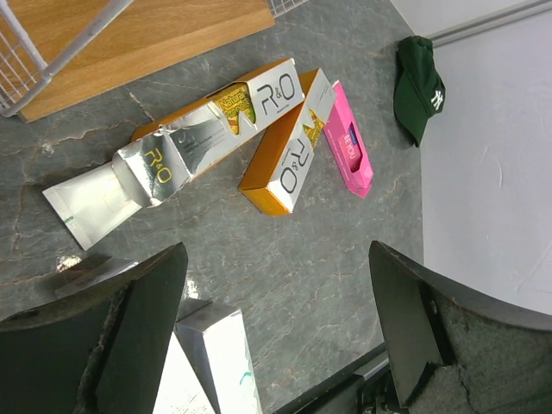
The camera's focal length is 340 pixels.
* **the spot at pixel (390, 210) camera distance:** 669 mm
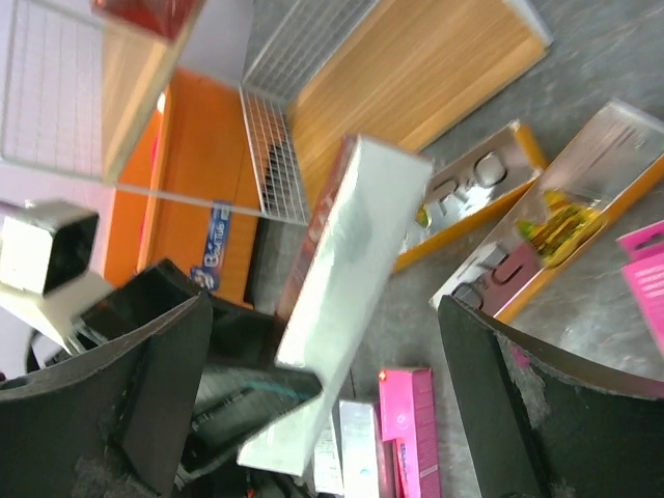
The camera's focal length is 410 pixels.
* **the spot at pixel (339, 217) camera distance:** 193 mm
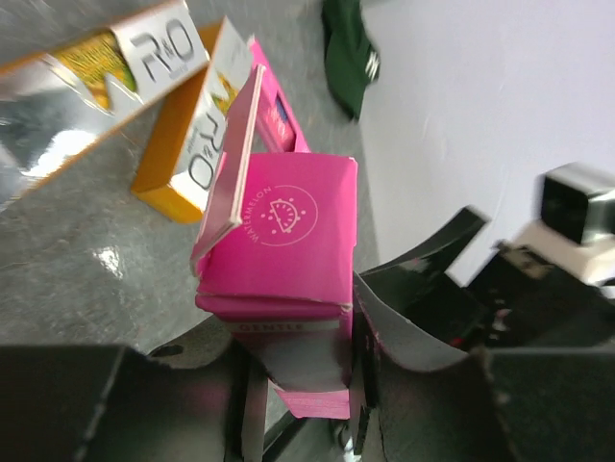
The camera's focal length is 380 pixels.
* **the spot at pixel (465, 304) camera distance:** 267 mm
